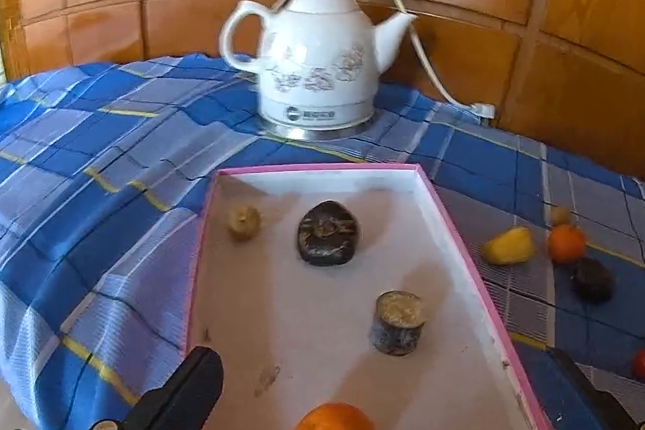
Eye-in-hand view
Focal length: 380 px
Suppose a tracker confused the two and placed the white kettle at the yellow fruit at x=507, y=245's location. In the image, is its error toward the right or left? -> right
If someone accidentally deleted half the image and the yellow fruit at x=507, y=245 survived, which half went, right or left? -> left
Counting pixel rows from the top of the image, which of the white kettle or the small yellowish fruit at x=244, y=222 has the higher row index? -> the small yellowish fruit
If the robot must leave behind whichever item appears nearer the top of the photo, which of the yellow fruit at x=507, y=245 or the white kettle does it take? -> the yellow fruit
